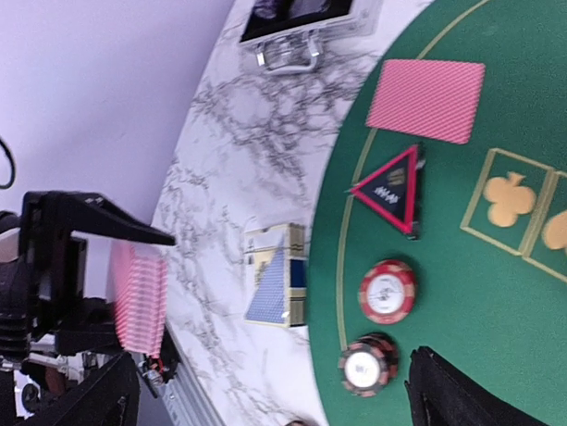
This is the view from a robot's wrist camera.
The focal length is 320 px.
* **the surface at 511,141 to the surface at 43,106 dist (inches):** 25.5
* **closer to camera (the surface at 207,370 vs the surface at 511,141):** surface at 511,141
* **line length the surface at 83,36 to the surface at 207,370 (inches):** 22.6
